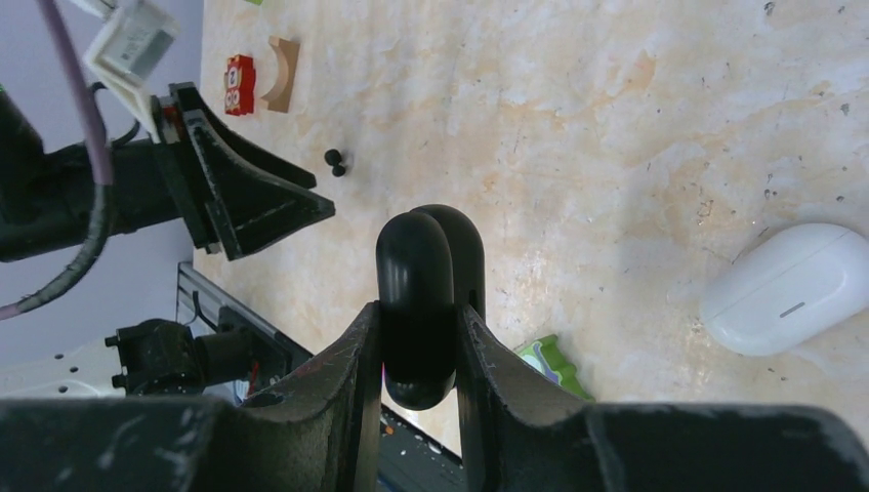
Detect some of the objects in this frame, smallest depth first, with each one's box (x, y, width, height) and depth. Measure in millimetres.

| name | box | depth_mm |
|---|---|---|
| white computer mouse | [701, 223, 168, 133] | 174 |
| small black knob | [324, 149, 22, 28] | 421 |
| wooden arch block | [260, 36, 40, 77] | 472 |
| red toy block | [224, 54, 32, 62] | 543 |

